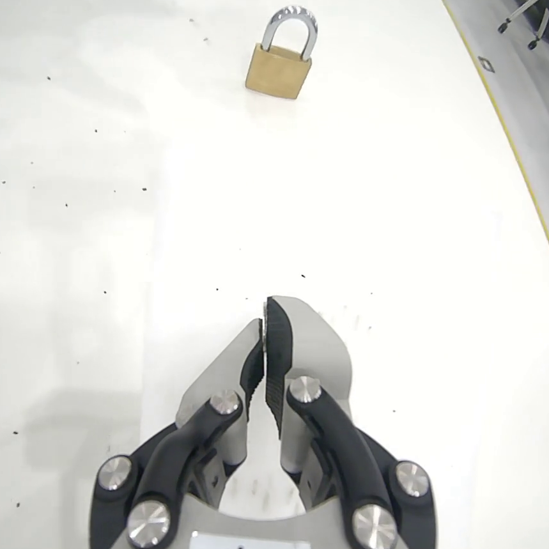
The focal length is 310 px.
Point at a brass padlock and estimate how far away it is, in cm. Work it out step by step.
Position in the image: (278, 71)
Edges: (258, 43), (310, 57)
Span in pixels = sqrt((310 - 258)^2 + (57 - 43)^2) = 54 px
Real span ≈ 4.0 cm
Depth = focal length * real span / span in pixels = 310 * 4.0 / 54 = 23.0 cm
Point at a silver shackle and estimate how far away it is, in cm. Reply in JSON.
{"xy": [293, 10], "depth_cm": 19.3}
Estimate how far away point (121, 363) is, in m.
0.170
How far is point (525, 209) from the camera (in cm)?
29.6
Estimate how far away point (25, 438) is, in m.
0.150
